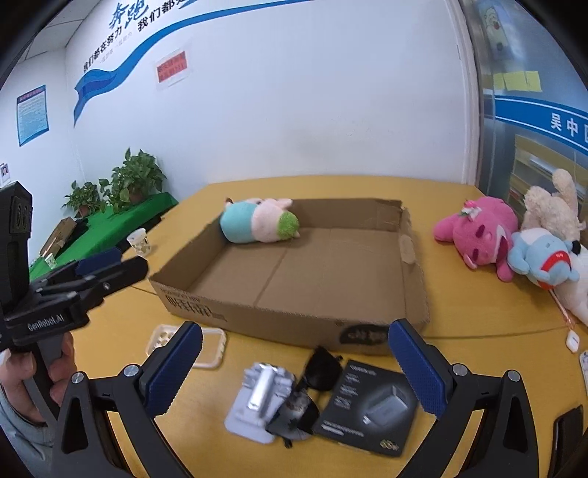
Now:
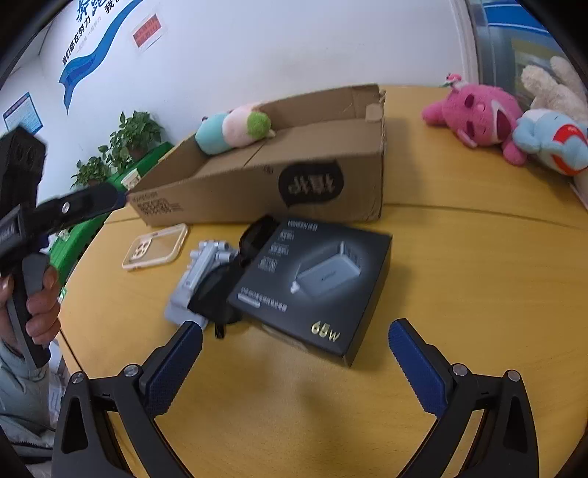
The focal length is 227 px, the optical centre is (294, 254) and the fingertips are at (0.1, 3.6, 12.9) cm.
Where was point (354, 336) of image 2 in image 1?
[404, 445]
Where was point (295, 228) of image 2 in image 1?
[357, 372]
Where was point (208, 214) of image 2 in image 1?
[253, 331]
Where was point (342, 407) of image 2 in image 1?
out of view
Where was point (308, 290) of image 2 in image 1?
[376, 421]
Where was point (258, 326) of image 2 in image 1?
[331, 441]
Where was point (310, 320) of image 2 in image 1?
[379, 439]
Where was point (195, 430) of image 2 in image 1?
out of view
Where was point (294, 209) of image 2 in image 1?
[347, 346]
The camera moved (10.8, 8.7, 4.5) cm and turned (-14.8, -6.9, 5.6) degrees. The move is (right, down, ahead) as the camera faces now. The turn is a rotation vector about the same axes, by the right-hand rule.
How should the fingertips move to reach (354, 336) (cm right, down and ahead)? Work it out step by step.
Same point in image 1: (404, 445)
Lens distortion: too large to triangulate
Depth ≈ 12.3 cm
Right of the camera ≈ 3.5 cm
Down from the camera ≈ 4.8 cm
From the fingertips = (right, down, depth) − fingertips = (3.5, 4.8, 12.3) − (0.1, 3.6, 12.9) = (3.4, 1.2, -0.6) cm
Between the fingers? maybe
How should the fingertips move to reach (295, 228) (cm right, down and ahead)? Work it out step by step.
Same point in image 1: (357, 372)
Lens distortion: too large to triangulate
Depth ≈ 19.1 cm
Right of the camera = (x − centre x) × depth ÷ focal length = (295 − 294) × 19.1 ÷ 227 = 0.1 cm
Down from the camera = (y − centre y) × depth ÷ focal length = (228 − 254) × 19.1 ÷ 227 = -2.2 cm
From the fingertips = (right, down, depth) − fingertips = (0.1, -2.2, 19.1) − (0.1, 3.6, 12.9) = (0.0, -5.8, 6.2) cm
Between the fingers? no
